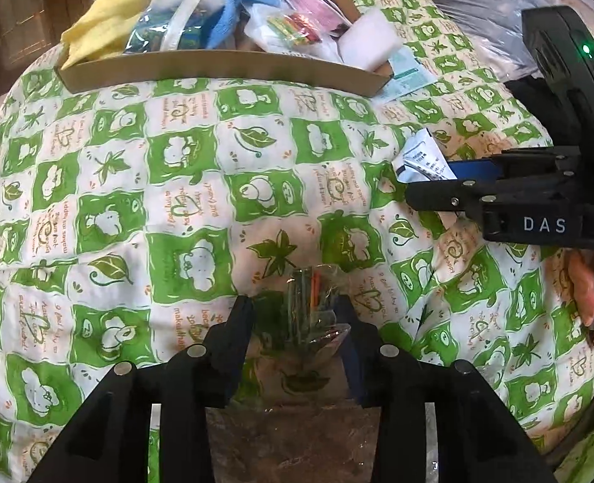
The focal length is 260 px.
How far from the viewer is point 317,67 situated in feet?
0.581

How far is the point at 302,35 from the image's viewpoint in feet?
0.542

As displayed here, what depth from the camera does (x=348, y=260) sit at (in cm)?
14.8

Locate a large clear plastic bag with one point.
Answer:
(478, 9)

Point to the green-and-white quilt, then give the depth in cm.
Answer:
(179,196), 12.9 cm

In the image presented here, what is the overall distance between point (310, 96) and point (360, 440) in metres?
0.231

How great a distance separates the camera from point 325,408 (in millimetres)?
101

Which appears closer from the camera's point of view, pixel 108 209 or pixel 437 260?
pixel 108 209

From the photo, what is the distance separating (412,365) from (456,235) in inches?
5.44

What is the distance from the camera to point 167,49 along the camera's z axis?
13.7cm

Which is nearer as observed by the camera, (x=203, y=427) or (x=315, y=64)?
(x=203, y=427)

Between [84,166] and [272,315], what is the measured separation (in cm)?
14.8

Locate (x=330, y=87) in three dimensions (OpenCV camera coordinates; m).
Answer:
(0.032, -0.142, 0.204)

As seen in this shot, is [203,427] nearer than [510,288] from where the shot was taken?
Yes

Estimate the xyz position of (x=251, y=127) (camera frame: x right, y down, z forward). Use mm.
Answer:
(-29, -74, 153)

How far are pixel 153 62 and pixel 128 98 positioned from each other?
0.033 meters

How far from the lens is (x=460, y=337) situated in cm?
12.4

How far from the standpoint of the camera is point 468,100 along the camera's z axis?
0.215m

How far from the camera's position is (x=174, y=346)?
0.333ft
